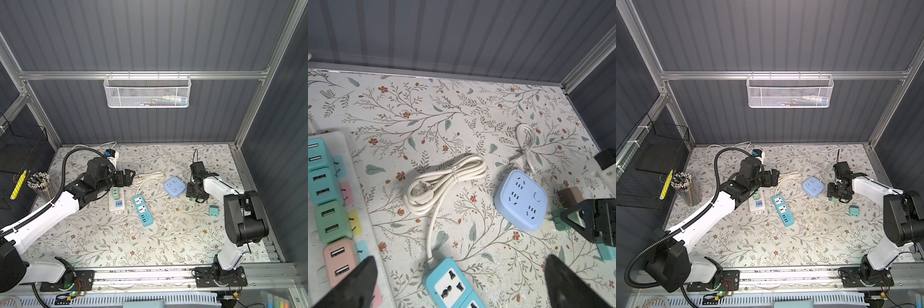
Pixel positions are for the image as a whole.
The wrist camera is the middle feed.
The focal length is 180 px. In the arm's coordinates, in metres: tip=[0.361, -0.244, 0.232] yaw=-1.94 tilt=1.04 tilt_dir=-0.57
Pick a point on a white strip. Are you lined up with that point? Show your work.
White strip: pixel (365, 221)
Going straight down, the gripper lands at: (412, 275)
Error right in the picture ≈ -0.075 m
Error up in the picture ≈ 0.060 m
Picture right, in the arm's axes = (cos(yaw), sin(yaw)) = (cos(-1.94), sin(-1.94)) = (-0.361, -0.933)
Picture up, in the arm's axes = (-sin(yaw), cos(yaw)) = (0.933, -0.361)
Move = error right × picture right + error up × picture up = -0.075 × (-0.361, -0.933) + 0.060 × (0.933, -0.361) = (0.083, 0.048) m
New position = tip + move = (0.361, -0.244) + (0.083, 0.048) = (0.444, -0.196) m
Length of the move = √(0.083² + 0.048²) = 0.096 m
Lined up (within 0.02 m)? 0.096 ≥ 0.02, so no
